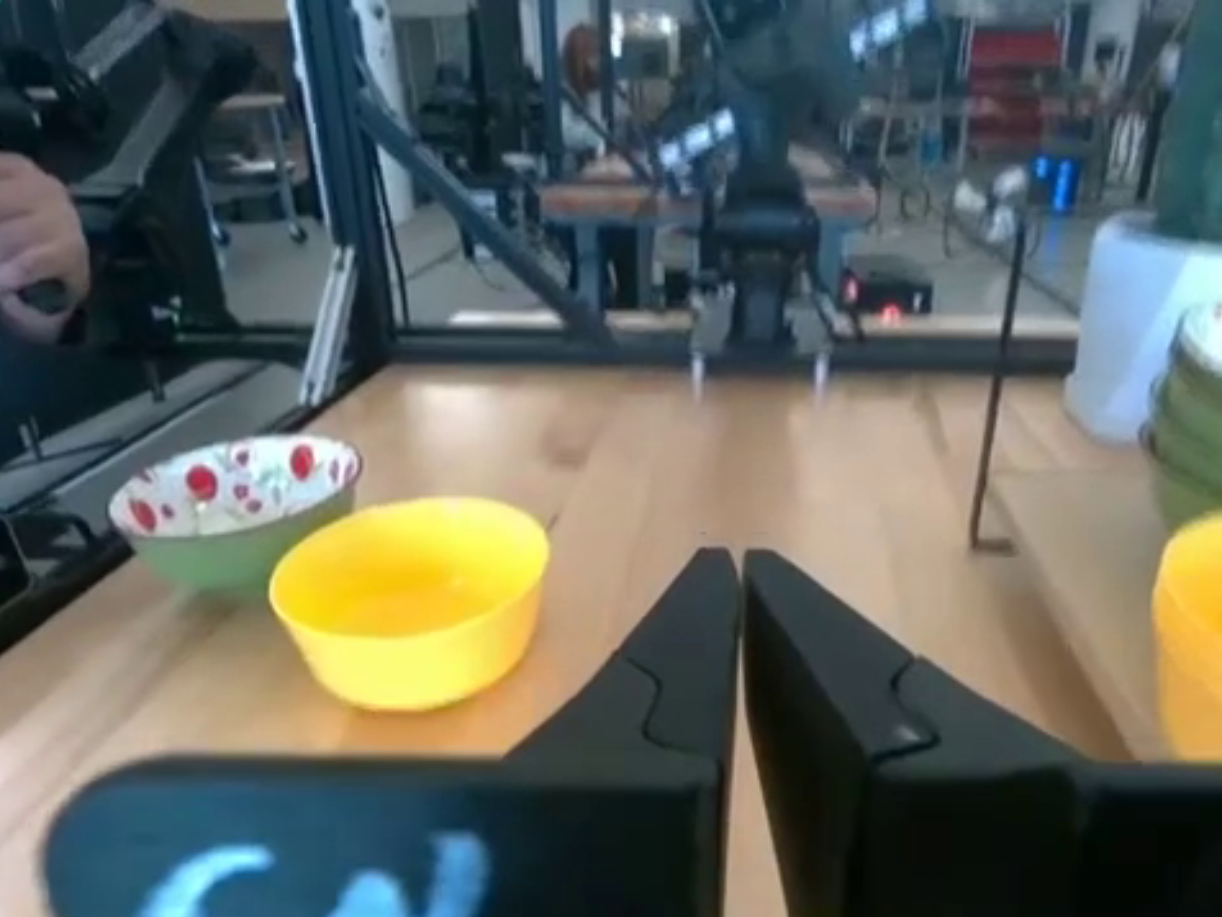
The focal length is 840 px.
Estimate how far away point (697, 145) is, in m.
0.51
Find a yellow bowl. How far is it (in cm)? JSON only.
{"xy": [404, 589], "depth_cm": 41.4}
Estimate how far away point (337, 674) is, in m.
0.34
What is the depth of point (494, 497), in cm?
53.5
